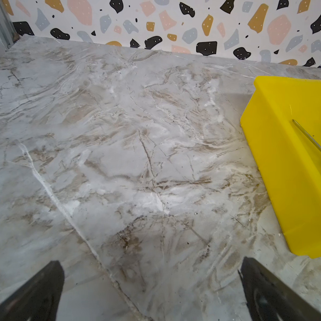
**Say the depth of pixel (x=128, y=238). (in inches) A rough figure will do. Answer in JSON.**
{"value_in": 8}

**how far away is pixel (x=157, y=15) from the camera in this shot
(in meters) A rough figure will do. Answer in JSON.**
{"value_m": 0.45}

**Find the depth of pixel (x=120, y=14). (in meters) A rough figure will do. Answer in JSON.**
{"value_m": 0.44}

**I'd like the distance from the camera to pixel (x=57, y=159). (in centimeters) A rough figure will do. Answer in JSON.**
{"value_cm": 25}

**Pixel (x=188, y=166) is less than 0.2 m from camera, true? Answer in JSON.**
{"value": false}

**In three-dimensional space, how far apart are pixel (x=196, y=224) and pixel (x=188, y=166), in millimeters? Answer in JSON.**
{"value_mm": 80}

